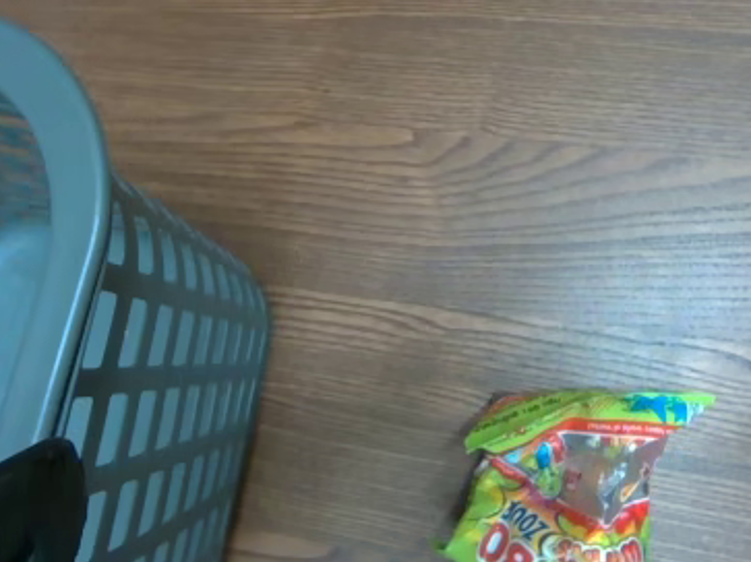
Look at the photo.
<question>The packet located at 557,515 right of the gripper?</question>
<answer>yes</answer>
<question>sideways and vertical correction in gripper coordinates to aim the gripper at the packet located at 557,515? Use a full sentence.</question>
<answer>To center the packet located at 557,515 on the tool axis, the gripper moves 0.074 metres right and 0.239 metres down.</answer>
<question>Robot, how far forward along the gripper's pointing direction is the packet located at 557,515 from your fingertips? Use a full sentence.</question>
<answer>The approach-axis offset between the TCP and the packet located at 557,515 is 0.207 metres.</answer>
